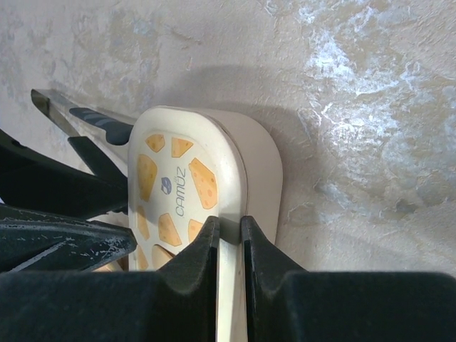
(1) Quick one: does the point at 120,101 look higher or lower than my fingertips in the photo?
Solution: Higher.
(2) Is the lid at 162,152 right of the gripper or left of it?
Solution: Left.
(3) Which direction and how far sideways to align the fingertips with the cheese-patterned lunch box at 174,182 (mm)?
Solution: Left 31 mm.
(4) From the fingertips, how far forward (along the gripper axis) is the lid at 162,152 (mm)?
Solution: Approx. 45 mm.
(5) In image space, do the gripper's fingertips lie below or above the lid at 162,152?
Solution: Below.
